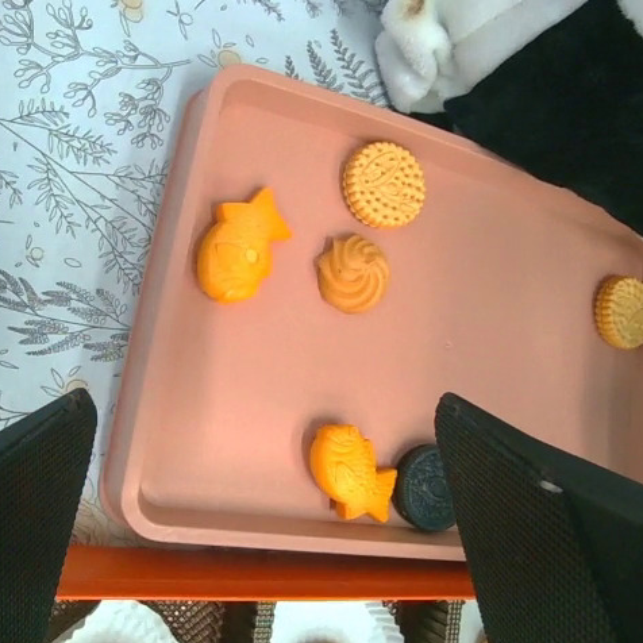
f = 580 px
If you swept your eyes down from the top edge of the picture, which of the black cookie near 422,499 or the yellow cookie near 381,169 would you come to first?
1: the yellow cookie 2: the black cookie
1

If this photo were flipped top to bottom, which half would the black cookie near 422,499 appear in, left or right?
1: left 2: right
2

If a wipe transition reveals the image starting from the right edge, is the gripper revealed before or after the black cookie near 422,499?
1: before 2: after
2

